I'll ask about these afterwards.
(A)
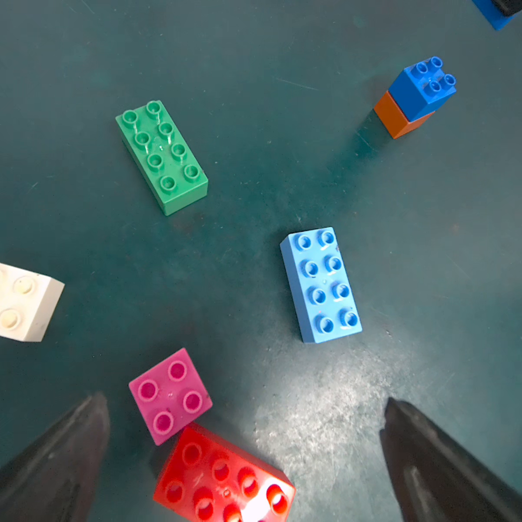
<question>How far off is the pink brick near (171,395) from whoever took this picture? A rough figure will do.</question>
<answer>0.15 m</answer>
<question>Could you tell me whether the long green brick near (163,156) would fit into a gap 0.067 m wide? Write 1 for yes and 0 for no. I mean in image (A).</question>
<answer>1</answer>
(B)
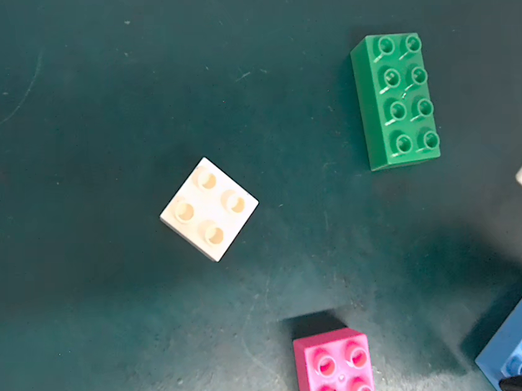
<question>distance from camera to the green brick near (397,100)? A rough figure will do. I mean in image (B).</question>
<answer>0.21 m</answer>
